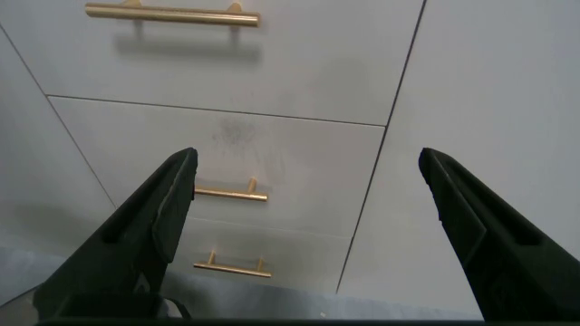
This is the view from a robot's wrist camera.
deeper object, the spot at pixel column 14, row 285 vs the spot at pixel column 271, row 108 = the spot at pixel column 14, row 285
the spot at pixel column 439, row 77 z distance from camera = 27.7 cm
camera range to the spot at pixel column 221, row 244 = 56.6 cm
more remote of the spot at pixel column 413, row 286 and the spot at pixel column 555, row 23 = the spot at pixel column 413, row 286
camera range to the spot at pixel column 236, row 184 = 42.7 cm
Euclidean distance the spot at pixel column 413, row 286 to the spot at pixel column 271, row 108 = 51.7 cm
